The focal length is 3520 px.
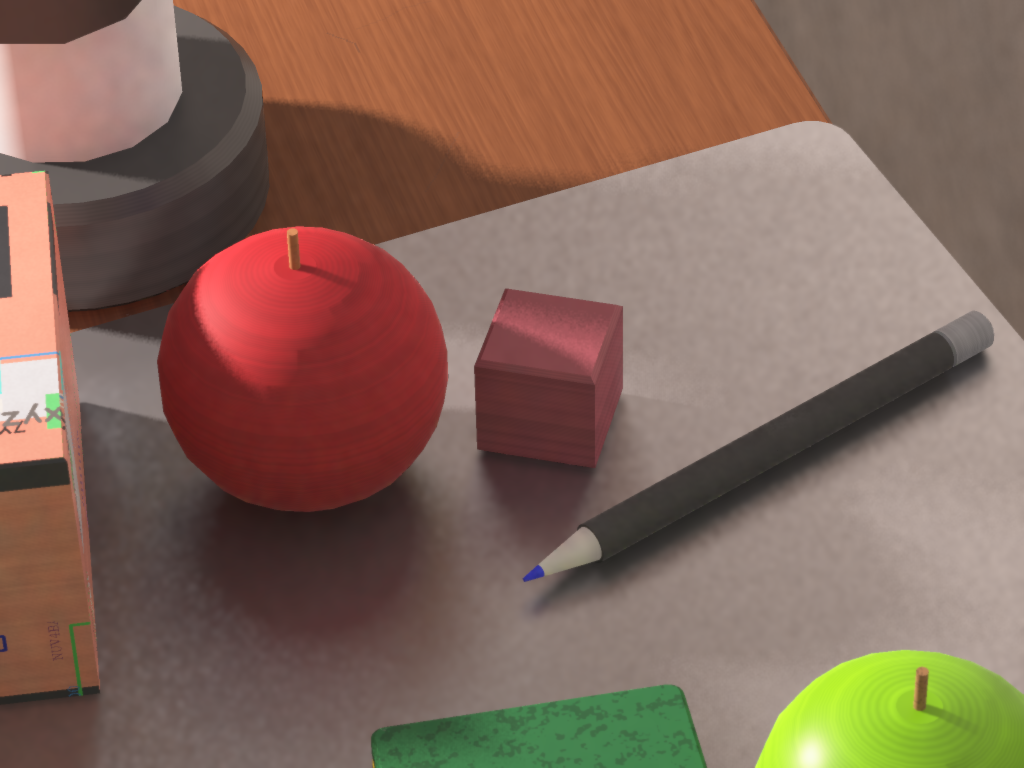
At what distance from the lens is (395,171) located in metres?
0.937

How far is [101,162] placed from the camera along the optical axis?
886mm

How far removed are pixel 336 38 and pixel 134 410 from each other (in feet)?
0.532

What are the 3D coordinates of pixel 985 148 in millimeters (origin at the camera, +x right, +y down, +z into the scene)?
(212, -105, 1576)

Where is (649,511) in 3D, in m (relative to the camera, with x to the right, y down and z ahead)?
(0.032, 0.030, 0.822)

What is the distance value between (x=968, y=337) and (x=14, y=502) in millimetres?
250

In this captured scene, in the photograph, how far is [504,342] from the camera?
83.7 cm

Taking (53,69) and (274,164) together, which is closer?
(53,69)

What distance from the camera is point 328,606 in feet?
2.668

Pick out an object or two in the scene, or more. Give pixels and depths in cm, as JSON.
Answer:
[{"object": "cube", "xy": [549, 377], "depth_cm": 82.9}]

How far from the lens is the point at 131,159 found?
0.886 m

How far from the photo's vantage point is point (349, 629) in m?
0.807

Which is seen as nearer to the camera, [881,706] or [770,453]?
[881,706]

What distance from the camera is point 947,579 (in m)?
0.816

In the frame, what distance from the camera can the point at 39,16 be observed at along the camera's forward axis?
841mm

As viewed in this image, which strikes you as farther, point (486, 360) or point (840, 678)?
point (486, 360)

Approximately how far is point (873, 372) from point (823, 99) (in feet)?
3.083

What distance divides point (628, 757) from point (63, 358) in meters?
0.159
